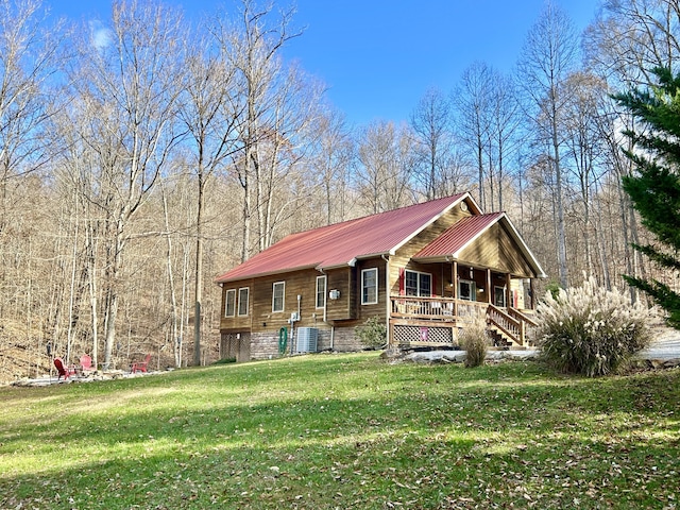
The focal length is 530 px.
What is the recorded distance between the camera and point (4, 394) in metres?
14.4

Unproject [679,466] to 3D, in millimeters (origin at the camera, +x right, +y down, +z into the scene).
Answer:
(3488, 2178, 5426)

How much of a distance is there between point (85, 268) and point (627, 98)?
79.0 ft

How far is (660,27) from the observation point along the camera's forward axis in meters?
20.2

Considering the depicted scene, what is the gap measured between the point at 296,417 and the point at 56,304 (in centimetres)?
2150

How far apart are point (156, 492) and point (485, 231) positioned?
1729 centimetres

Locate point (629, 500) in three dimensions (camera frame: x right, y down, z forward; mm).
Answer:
(2624, 2229, 4785)

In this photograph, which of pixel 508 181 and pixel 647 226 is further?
pixel 508 181

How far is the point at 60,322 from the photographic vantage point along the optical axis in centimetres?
2489

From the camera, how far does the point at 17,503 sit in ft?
19.2

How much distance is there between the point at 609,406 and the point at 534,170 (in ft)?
84.5

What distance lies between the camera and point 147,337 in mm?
33531

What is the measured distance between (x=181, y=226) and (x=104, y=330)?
27.4 ft

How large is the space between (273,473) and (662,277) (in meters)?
31.2

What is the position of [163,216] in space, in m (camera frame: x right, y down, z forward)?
(-11.51, -2.52, 34.34)

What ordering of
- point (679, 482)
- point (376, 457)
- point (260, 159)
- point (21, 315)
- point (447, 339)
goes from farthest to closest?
point (260, 159), point (21, 315), point (447, 339), point (376, 457), point (679, 482)

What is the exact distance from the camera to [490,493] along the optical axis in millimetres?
5129

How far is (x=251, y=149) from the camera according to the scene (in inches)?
1185

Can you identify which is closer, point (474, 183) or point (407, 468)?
point (407, 468)

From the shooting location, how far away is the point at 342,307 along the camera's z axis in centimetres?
1967

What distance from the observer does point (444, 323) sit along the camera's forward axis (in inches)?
728

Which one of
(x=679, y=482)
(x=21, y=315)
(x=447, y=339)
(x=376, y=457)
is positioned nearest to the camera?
(x=679, y=482)

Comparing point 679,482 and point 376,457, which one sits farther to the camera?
point 376,457
